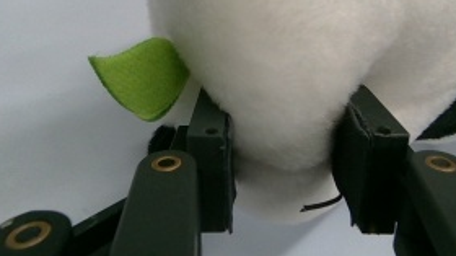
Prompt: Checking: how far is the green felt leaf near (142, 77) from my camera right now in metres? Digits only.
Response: 0.090

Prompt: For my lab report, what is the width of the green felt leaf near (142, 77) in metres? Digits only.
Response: 0.020

